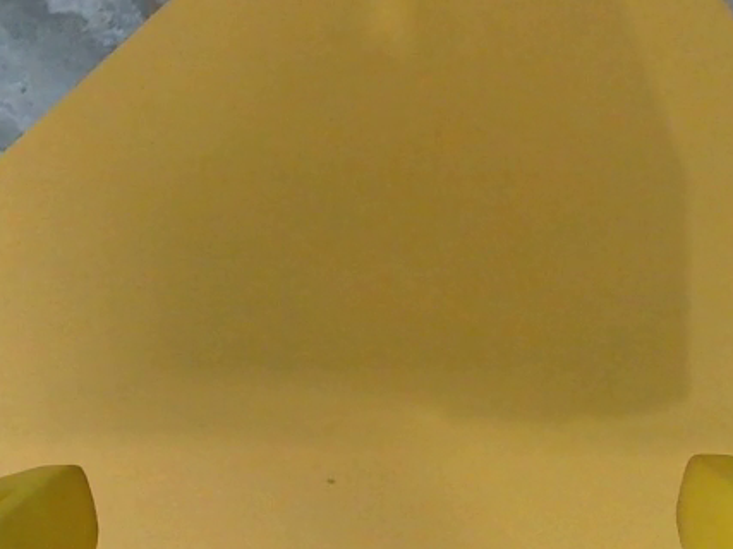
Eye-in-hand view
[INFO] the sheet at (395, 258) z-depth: 0.110 m
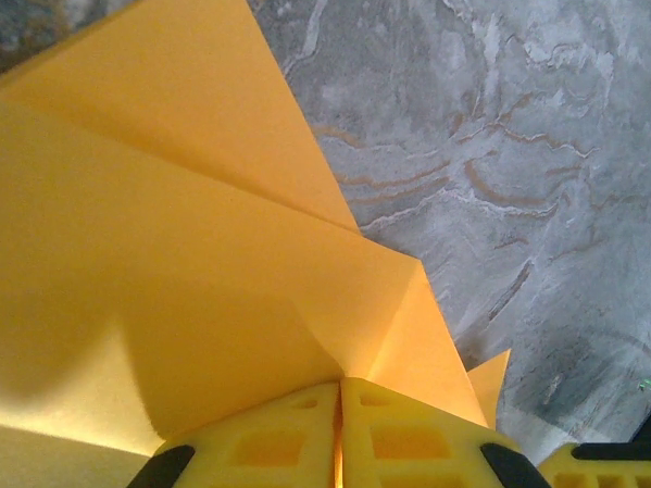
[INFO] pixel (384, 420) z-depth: 0.071 m
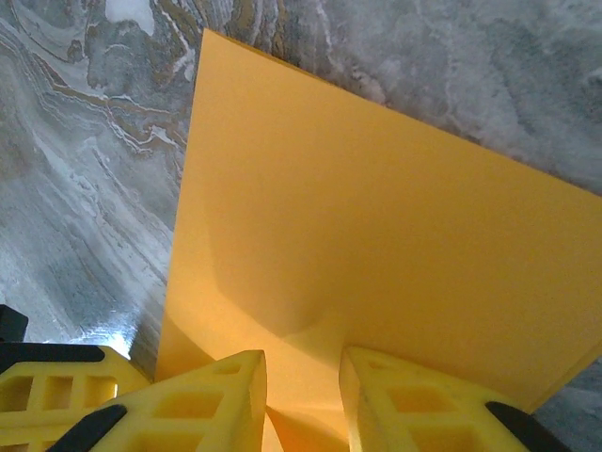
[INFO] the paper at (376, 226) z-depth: 0.077 m
